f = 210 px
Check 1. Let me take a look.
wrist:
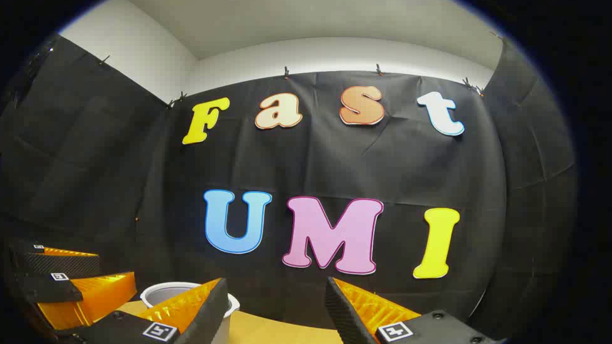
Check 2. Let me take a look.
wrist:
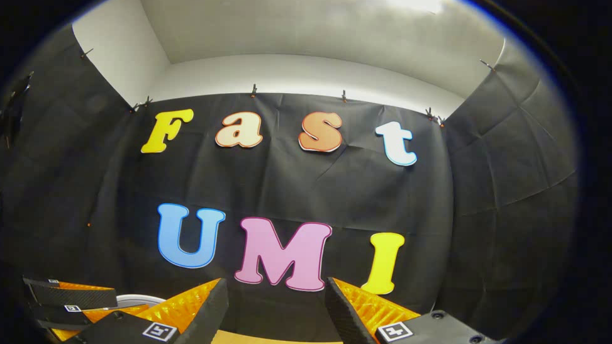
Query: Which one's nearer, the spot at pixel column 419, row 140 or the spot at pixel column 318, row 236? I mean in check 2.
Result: The spot at pixel column 318, row 236
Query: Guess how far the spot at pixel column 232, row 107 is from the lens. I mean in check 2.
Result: About 52.6 in
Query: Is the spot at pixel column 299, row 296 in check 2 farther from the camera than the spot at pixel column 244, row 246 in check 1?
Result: No
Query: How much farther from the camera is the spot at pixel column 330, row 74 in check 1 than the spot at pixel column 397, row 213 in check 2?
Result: 11.5 in
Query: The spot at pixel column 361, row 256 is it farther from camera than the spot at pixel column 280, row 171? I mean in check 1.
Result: No
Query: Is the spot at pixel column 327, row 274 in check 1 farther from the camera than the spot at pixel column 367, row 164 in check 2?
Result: No
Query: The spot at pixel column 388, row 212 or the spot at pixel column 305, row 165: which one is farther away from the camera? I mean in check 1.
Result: The spot at pixel column 305, row 165
